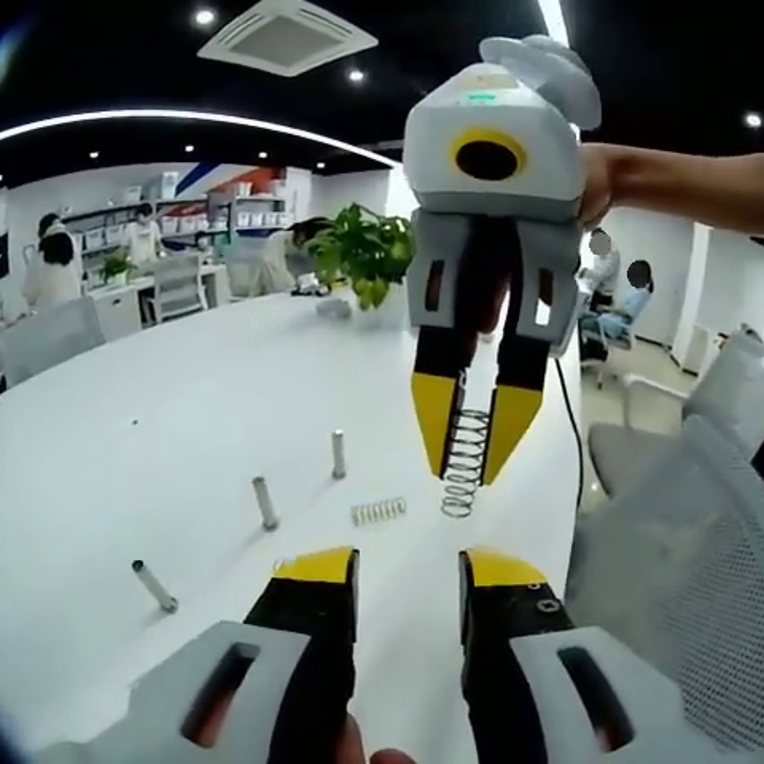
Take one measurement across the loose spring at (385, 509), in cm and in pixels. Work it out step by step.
True span ≈ 5.7 cm
Edge pixels: (351, 518), (407, 504)
Apparent span = √((407 − 351)² + (518 − 504)²) = 58 px
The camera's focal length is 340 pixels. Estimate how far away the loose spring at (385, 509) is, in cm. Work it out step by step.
Depth = focal length × true span ÷ apparent span = 340 × 5.7 ÷ 58 = 33.4 cm
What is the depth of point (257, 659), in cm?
4.5
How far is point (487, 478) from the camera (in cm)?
14.5
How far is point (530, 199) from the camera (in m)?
0.119
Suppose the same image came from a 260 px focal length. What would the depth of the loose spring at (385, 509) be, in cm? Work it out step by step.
Depth = focal length × true span ÷ apparent span = 260 × 5.7 ÷ 58 = 25.6 cm
